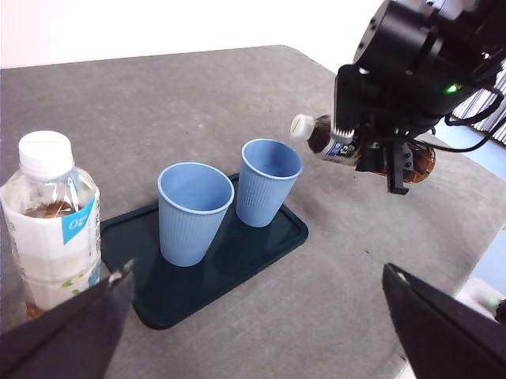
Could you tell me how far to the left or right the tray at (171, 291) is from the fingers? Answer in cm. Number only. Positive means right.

-10.1

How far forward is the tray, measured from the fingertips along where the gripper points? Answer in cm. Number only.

23.9

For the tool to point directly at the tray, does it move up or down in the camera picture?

down

